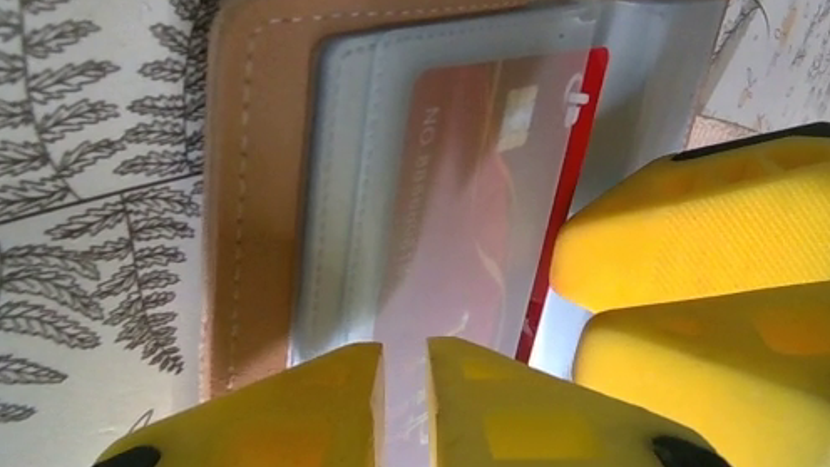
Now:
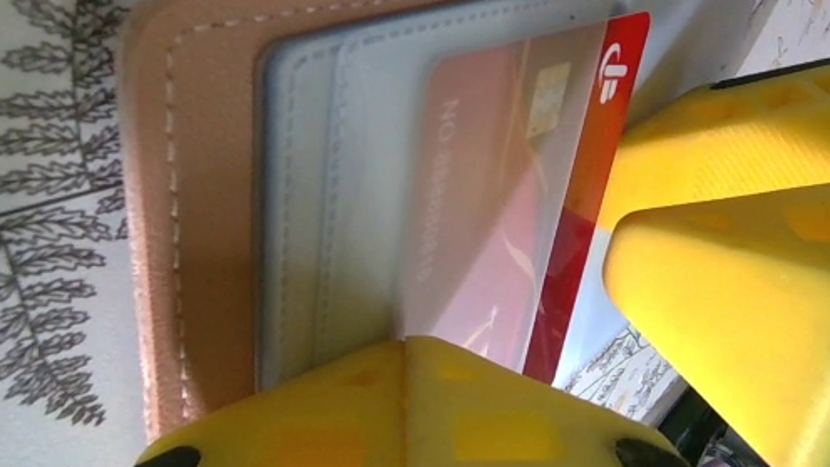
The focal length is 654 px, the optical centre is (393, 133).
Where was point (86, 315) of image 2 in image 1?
[177, 277]
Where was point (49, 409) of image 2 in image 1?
[144, 355]
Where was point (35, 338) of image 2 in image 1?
[140, 294]
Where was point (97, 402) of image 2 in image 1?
[179, 354]
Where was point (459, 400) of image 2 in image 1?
moved
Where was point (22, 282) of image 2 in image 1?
[136, 245]
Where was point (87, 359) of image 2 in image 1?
[175, 315]
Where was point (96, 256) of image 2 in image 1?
[188, 229]
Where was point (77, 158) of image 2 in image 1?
[182, 148]
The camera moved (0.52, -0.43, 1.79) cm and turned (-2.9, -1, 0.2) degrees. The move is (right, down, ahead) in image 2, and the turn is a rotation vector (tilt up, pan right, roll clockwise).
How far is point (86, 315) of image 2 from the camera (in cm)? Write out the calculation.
Match in image 1: (177, 277)
Lens distortion: small
With the camera's turn undone = (177, 277) rotated by (2.9, 1, -0.2) degrees = (192, 243)
Shift in x = 192 − 86 = 106 px
Pixels from centre = 192 − 393 = -201 px
Depth = (focal length × move right − pixels from centre × move ahead) / shift = (654 × 0.52 − (-201) × 1.79) / 106 = (340.08 − (-359.79)) / 106 = 699.87 / 106 = 6.6 cm
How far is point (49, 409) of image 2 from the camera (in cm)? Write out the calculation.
Match in image 1: (144, 355)
Lens distortion: small
With the camera's turn undone = (144, 355) rotated by (2.9, 1, -0.2) degrees = (161, 318)
Shift in x = 161 − 49 = 112 px
Pixels from centre = 161 − 393 = -232 px
Depth = (focal length × move right − pixels from centre × move ahead) / shift = (654 × 0.52 − (-232) × 1.79) / 112 = (340.08 − (-415.28)) / 112 = 755.36 / 112 = 6.7 cm
